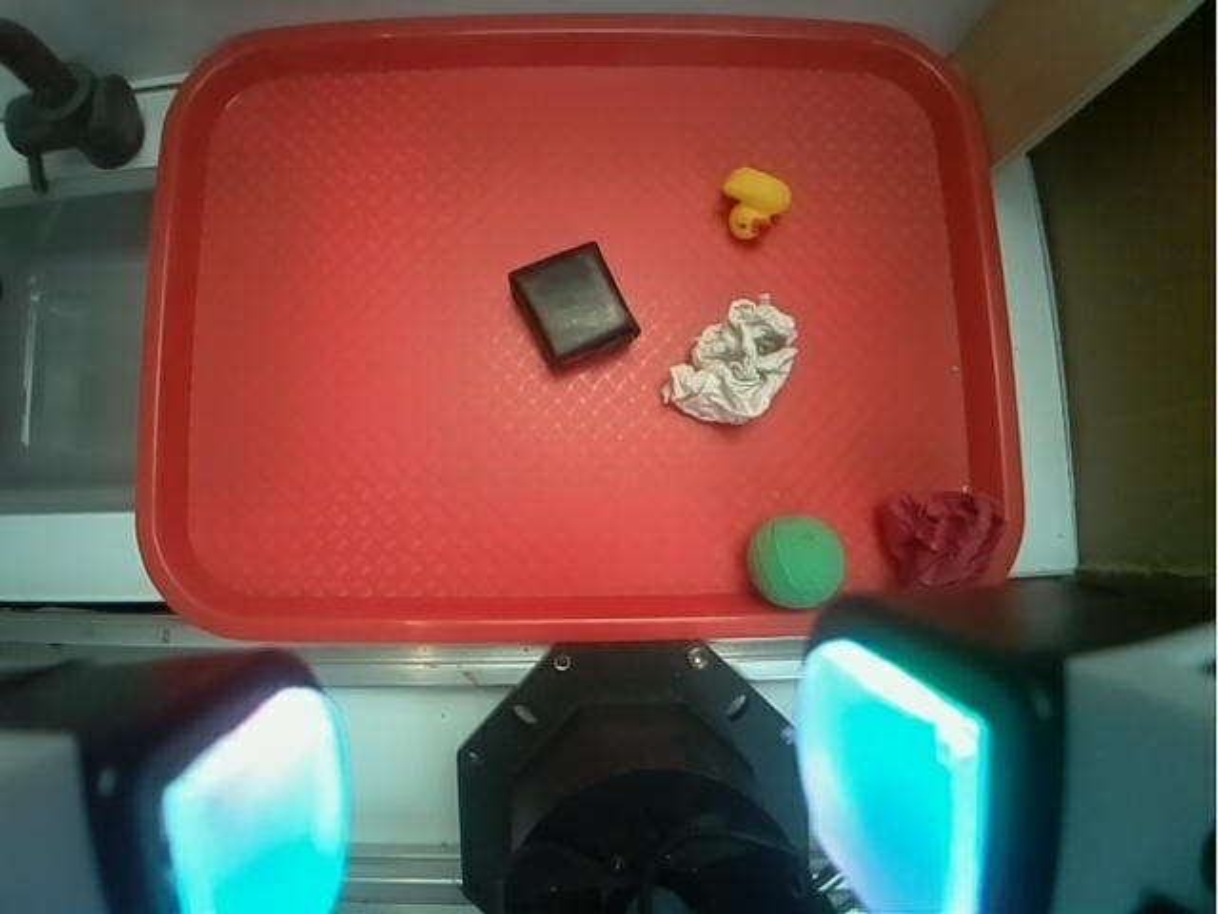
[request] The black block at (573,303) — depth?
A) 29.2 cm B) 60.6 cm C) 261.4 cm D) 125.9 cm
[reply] A)
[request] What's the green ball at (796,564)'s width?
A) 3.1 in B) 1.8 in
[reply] B)
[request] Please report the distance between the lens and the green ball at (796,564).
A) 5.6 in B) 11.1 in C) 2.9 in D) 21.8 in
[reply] B)
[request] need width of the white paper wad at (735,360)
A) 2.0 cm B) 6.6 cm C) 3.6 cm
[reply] B)
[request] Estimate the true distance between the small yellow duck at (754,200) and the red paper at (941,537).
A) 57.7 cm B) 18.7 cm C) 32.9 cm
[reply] B)
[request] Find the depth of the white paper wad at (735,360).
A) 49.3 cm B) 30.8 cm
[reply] B)
